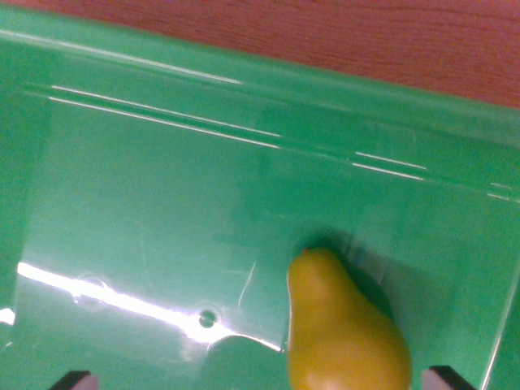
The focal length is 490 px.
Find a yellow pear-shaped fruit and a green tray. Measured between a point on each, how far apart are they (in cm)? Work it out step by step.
Yellow pear-shaped fruit: at (345, 345), depth ~ 24.5 cm
Green tray: at (171, 166), depth ~ 30.1 cm
Offset across the image ~ 13.3 cm
Depth offset = 30.1 - 24.5 = 5.6 cm
Total distance = sqrt(offset across the image**2 + depth offset**2) = sqrt(13.3**2 + 5.6**2) = 14.4 cm
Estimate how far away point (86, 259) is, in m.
0.314
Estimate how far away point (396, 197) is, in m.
0.291
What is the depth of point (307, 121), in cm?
29.0
